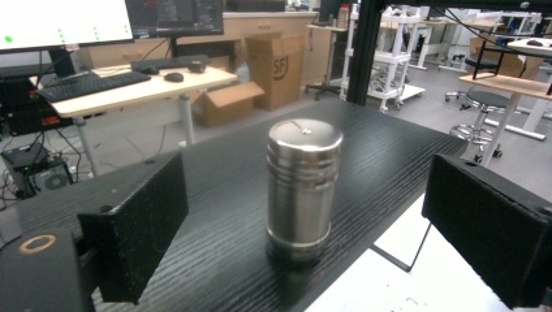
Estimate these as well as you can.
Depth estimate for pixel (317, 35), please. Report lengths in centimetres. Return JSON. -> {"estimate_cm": 303.2}
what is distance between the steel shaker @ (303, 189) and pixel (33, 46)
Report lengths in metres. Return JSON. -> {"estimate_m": 1.500}
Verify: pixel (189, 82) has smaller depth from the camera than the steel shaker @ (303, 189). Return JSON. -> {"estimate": false}
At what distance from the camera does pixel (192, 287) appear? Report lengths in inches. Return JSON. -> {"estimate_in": 6.2}
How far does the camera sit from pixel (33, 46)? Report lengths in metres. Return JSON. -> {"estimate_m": 1.149}
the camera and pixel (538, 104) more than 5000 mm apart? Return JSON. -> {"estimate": false}
